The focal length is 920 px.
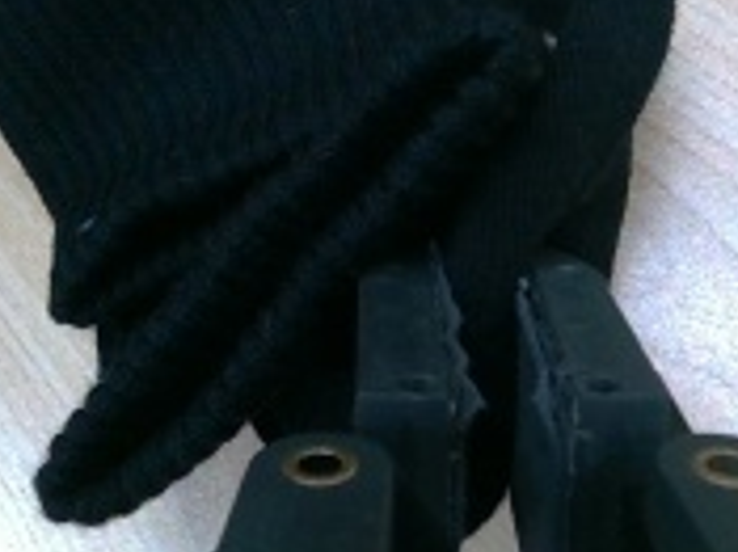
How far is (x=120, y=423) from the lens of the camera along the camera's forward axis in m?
0.095

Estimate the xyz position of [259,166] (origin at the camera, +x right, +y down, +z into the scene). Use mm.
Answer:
(-12, -12, 100)

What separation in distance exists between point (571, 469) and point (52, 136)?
7.7 centimetres

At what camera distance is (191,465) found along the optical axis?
95 mm

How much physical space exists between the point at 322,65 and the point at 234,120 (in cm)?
1.2

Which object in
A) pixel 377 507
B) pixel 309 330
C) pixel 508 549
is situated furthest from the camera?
pixel 508 549

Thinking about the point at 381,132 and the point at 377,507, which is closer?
the point at 377,507

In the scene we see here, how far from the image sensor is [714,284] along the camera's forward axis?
12.1cm

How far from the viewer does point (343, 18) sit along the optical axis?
104 millimetres

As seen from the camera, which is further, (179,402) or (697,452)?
(179,402)

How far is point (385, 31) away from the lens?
0.334 feet

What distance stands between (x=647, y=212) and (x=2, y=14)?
8.7 centimetres

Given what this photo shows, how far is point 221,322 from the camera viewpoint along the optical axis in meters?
0.095

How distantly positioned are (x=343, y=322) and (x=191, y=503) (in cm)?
5.2

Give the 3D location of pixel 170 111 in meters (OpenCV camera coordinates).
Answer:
(-0.023, -0.019, 0.108)

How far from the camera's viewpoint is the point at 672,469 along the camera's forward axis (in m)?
0.061

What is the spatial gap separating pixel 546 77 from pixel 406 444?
0.049 m

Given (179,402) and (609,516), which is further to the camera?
(179,402)

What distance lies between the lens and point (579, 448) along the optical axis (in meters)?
0.064

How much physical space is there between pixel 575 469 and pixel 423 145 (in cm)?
4.0

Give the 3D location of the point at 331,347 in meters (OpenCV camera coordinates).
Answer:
(-0.004, 0.007, 0.094)

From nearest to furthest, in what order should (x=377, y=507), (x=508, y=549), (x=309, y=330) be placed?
1. (x=377, y=507)
2. (x=309, y=330)
3. (x=508, y=549)

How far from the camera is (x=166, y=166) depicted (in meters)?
0.105
